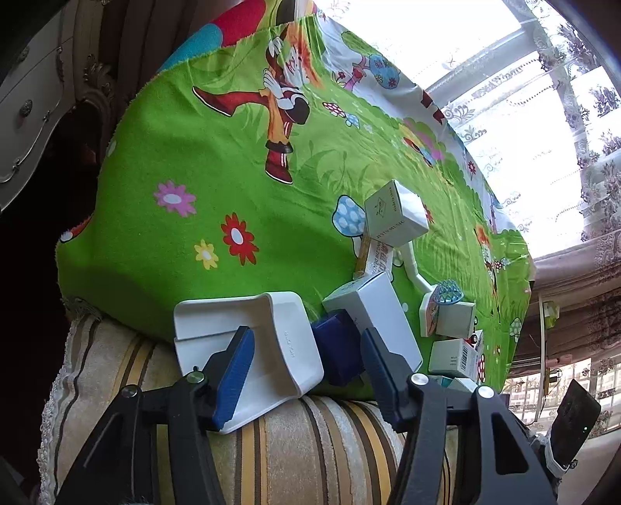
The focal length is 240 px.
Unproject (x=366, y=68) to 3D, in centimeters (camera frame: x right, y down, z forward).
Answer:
(12.6, -41.5, 35.4)

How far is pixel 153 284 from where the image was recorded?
10.1cm

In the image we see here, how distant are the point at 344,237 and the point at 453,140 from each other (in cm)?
56.4

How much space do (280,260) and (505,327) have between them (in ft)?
2.031

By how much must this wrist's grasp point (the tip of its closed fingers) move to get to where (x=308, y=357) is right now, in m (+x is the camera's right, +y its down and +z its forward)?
(0.002, 0.017, 0.002)

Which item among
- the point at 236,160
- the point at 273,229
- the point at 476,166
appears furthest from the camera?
the point at 476,166

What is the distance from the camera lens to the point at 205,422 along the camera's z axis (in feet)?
0.198

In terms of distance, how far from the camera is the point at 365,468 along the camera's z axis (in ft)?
0.334

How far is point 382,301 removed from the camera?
15.8 cm

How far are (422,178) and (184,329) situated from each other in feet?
1.343

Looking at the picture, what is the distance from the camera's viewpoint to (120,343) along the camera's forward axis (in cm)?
10.2

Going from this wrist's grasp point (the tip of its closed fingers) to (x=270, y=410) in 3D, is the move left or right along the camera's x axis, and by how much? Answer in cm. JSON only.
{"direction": "left", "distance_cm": 1.9}

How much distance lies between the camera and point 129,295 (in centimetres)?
9.9

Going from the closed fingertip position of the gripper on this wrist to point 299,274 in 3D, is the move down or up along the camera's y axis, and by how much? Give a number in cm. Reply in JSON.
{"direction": "up", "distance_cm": 3.1}

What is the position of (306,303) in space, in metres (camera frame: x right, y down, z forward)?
(0.001, 0.025, 0.175)

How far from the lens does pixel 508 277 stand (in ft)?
1.647

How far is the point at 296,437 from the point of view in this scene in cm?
10.4

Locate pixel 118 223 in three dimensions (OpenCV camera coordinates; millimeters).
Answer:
(-93, -23, 90)

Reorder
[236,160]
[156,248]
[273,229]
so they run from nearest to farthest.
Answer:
[156,248] < [236,160] < [273,229]

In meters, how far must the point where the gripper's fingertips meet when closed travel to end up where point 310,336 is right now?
0.015

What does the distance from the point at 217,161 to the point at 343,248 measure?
4.85 inches

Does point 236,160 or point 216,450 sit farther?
point 236,160

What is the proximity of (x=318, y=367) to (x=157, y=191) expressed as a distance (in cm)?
13.5

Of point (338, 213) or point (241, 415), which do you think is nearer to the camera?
point (241, 415)

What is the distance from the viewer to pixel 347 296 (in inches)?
6.22

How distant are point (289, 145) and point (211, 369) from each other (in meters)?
0.204

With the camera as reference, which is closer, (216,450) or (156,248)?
(216,450)
